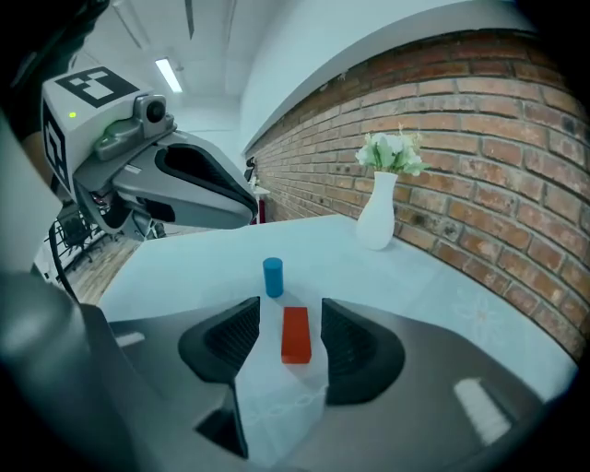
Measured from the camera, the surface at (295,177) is 1.027 m away.
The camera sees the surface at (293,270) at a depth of 0.275 m.
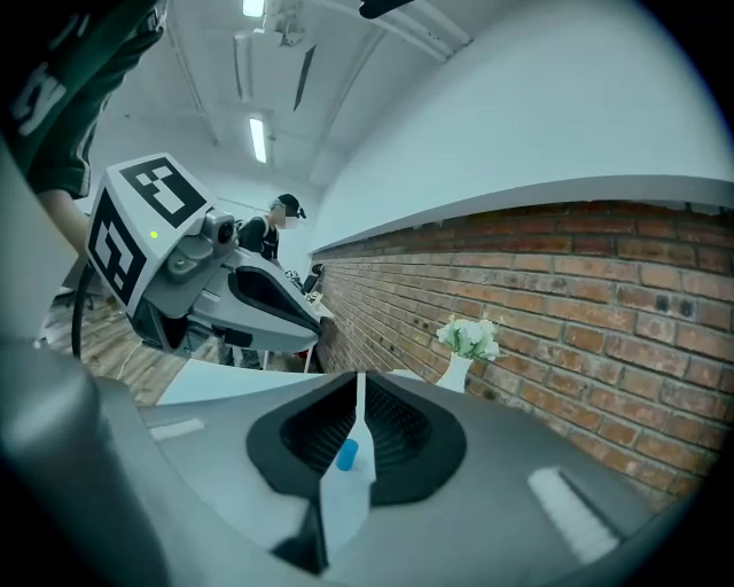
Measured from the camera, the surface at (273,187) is 3.299 m away.
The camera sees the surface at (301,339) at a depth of 0.133 m.
